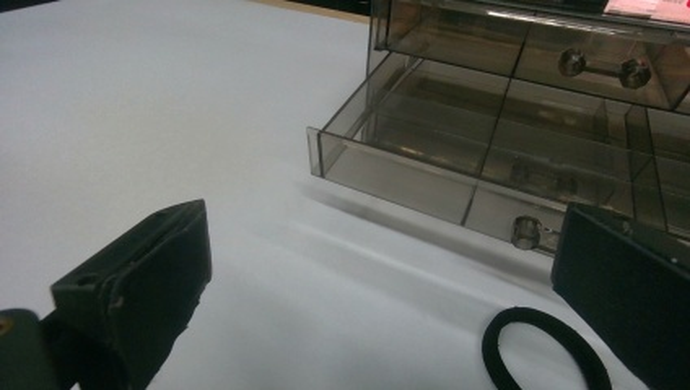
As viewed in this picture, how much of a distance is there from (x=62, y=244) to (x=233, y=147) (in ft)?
0.375

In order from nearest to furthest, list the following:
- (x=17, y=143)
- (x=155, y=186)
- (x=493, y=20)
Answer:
(x=493, y=20) → (x=155, y=186) → (x=17, y=143)

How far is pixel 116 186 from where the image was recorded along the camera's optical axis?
0.219 meters

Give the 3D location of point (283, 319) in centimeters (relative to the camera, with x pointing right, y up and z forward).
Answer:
(-2.7, -5.6, 15.9)

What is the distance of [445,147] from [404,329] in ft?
0.399

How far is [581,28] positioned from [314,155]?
0.443 ft

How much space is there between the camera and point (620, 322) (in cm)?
7.2

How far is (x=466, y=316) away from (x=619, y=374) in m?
0.062

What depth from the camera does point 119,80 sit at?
32.5cm

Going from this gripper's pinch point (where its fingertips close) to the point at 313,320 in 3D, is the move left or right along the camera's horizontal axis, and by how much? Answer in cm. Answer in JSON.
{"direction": "left", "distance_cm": 2.3}

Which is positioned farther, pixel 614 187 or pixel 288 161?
pixel 288 161

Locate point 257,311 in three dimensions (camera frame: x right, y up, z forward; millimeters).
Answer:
(-39, -53, 161)

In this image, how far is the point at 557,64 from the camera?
6.74 inches

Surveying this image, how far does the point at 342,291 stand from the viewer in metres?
0.170

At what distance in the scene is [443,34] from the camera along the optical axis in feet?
0.620

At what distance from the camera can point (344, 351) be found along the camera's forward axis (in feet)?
0.489

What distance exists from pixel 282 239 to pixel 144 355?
0.130m

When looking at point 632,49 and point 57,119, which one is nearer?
point 632,49

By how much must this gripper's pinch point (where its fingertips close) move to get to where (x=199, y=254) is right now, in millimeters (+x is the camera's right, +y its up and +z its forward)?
(-42, -7, -32)

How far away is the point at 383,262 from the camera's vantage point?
183mm

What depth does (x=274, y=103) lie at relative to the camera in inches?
11.79

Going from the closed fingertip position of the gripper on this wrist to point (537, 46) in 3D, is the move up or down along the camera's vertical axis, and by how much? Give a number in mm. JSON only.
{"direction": "up", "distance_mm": 79}

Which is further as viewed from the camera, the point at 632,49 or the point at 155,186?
the point at 155,186

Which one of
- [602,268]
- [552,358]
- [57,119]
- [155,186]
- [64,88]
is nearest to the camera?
[602,268]

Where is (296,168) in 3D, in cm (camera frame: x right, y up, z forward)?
(-3.2, 1.8, 23.8)

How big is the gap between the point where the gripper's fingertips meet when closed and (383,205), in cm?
10.2

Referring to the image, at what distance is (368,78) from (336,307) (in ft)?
0.410
